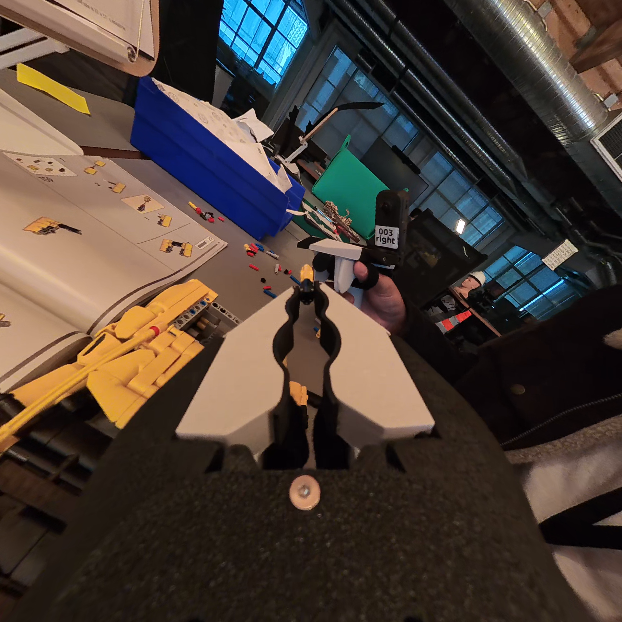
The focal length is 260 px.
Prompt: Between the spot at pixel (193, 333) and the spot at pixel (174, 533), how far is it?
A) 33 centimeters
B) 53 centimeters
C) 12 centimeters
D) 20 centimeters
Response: D

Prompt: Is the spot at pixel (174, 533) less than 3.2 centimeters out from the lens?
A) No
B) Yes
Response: A

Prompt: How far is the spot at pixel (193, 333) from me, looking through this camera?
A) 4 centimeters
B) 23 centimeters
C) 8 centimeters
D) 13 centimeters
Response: B

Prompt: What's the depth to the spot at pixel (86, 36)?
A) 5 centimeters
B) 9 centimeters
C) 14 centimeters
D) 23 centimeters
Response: D

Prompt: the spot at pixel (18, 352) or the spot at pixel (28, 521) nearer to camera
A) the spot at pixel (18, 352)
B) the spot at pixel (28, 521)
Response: B

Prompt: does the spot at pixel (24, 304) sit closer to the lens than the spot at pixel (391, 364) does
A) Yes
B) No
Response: B

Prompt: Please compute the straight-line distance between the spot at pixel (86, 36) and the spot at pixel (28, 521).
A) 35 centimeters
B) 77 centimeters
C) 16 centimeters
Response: A

